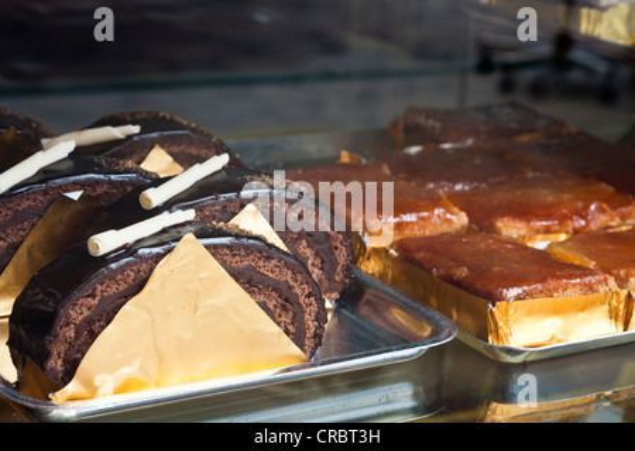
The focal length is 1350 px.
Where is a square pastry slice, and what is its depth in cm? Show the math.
Pixel: (510, 291)
Edge pixels: (394, 265), (625, 319)
Size in pixels = √((625 − 394)² + (319 − 265)²) = 237 px
Real size ≈ 9.2 cm
Depth = focal length × real size / size in pixels = 1350 × 9.2 / 237 = 52.4 cm
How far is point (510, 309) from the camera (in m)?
0.508
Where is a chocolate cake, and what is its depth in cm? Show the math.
Pixel: (127, 269)
Edge pixels: (11, 314), (308, 272)
Size in pixels = √((308 − 11)² + (314 − 272)²) = 300 px
Real size ≈ 10.0 cm
Depth = focal length × real size / size in pixels = 1350 × 10.0 / 300 = 45.0 cm
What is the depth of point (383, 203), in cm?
62.7
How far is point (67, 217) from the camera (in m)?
0.508
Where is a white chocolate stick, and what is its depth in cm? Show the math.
Pixel: (136, 231)
Edge pixels: (88, 248), (195, 212)
Size in pixels = √((195 − 88)² + (248 − 212)²) = 113 px
Real size ≈ 3.8 cm
Depth = focal length × real size / size in pixels = 1350 × 3.8 / 113 = 45.4 cm
